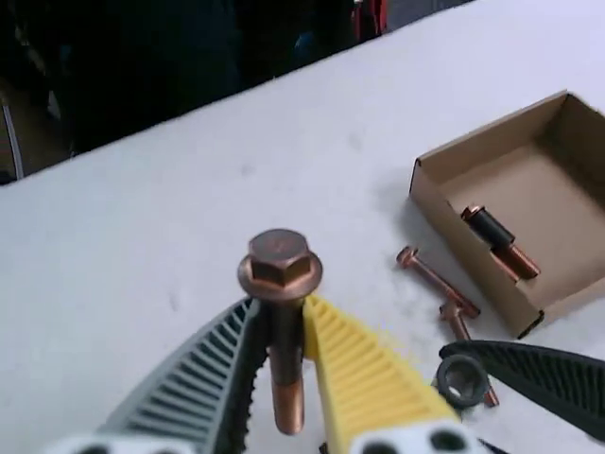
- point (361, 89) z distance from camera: 47 cm
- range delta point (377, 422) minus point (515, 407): -21 cm
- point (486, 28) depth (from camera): 49 cm
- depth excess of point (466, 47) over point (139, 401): 40 cm
